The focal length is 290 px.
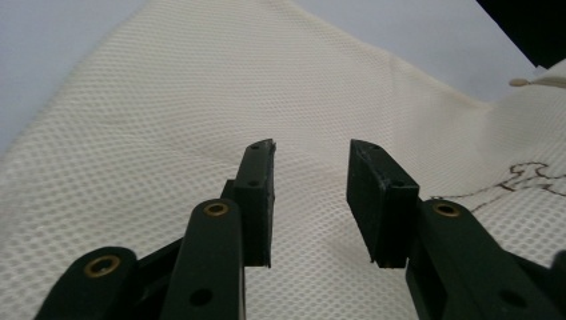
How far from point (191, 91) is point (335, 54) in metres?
0.150

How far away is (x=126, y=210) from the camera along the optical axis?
16.4cm

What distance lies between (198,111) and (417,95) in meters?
0.227

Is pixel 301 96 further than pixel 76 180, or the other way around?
pixel 301 96

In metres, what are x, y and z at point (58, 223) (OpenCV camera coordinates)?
(-0.118, 0.033, 0.151)

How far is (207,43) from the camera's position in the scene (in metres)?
0.239

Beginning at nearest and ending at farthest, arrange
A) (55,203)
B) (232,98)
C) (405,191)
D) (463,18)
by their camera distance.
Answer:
(405,191) → (55,203) → (232,98) → (463,18)

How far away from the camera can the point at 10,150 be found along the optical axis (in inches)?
6.24

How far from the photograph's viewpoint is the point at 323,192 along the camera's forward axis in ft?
0.705

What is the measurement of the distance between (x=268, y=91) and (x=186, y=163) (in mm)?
93

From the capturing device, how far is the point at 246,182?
0.084 metres

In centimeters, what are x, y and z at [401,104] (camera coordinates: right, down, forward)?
(11.8, -5.6, 28.9)

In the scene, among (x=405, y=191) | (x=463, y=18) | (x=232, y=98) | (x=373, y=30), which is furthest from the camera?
(x=463, y=18)

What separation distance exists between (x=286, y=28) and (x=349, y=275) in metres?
0.226

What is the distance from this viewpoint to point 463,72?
0.367m

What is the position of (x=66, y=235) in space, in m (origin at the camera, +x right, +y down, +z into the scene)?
(-0.112, 0.039, 0.148)

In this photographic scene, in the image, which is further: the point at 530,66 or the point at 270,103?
the point at 530,66

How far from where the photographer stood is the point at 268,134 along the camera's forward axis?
0.220 metres

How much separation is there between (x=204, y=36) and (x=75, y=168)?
143 mm

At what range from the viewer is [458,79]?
1.162 feet

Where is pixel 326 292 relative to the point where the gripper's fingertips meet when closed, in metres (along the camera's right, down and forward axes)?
(0.018, 0.083, 0.073)

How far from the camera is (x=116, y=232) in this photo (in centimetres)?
15.7

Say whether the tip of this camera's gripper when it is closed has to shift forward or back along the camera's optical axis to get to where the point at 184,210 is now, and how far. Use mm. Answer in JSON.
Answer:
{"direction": "forward", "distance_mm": 64}

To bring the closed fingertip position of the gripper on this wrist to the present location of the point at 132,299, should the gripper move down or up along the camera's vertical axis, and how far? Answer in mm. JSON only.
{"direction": "down", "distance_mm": 27}

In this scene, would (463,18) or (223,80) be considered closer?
(223,80)

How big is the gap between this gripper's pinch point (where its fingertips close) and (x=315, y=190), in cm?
10.5
